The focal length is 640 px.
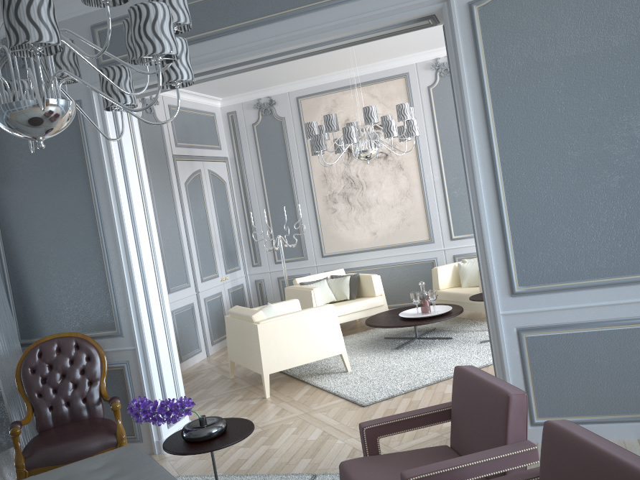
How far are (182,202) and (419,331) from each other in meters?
2.66

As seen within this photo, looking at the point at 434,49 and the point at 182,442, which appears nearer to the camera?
the point at 182,442

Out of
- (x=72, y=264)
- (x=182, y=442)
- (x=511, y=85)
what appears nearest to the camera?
(x=182, y=442)

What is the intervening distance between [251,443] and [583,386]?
190 cm

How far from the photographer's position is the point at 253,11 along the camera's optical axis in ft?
11.2

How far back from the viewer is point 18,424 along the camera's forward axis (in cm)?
332

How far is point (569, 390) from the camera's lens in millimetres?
3093

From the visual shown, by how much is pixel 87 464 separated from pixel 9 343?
1.46 meters

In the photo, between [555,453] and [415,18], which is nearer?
[555,453]

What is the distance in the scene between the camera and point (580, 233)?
3005mm

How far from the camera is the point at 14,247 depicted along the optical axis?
4.07 m

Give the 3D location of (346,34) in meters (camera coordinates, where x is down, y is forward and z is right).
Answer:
(-1.07, 3.31, 0.14)

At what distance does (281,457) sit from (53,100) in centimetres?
240

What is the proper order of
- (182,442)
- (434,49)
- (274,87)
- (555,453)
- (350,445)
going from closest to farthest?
1. (555,453)
2. (182,442)
3. (350,445)
4. (434,49)
5. (274,87)

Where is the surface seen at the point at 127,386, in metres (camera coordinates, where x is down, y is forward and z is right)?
(0.89, 3.89, -1.17)

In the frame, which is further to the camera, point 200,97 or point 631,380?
point 200,97

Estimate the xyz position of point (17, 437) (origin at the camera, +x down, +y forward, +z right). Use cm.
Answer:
(102, 329, -156)

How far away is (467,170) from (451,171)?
3.66 m

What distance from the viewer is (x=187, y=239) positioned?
642 cm

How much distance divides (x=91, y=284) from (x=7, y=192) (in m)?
0.83

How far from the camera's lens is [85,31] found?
147 inches

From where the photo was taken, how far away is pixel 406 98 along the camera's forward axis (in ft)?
22.3

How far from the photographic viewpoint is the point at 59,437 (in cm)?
343
